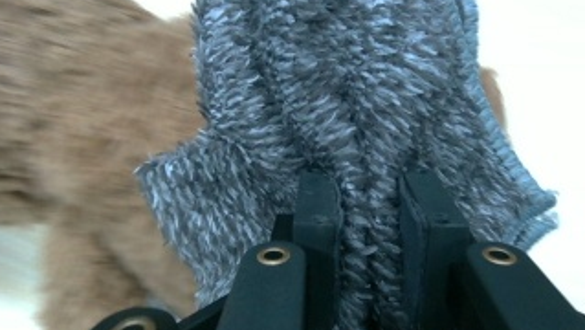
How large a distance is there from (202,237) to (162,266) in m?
0.063

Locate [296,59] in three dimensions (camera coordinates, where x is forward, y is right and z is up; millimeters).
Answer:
(95, 1, 25)

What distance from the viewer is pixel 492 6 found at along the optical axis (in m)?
0.298

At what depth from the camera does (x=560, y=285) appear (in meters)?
0.203

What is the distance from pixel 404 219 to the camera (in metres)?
0.085

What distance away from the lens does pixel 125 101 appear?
0.542 ft

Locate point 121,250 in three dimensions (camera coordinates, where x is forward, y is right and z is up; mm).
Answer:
(163, -67, -34)

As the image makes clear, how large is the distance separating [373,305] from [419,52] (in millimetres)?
59

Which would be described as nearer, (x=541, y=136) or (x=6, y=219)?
(x=6, y=219)

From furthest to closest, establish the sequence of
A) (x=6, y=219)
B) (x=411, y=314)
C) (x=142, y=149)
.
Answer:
(x=6, y=219) → (x=142, y=149) → (x=411, y=314)

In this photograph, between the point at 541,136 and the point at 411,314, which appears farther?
the point at 541,136

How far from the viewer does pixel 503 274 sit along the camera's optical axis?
0.062 metres

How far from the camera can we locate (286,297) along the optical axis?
0.060 metres

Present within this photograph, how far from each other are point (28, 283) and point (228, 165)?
0.674ft

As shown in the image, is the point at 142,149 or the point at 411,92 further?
the point at 142,149

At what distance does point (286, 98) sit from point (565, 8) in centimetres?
30.8

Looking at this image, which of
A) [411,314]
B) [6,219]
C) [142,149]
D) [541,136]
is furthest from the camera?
[541,136]

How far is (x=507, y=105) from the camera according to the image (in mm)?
257

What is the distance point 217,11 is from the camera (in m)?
0.106

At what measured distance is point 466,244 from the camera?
0.072 meters

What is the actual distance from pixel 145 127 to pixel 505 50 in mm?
252

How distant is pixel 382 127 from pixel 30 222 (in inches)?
7.17

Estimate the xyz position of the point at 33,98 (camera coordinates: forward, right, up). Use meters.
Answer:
(0.165, -0.101, 0.026)
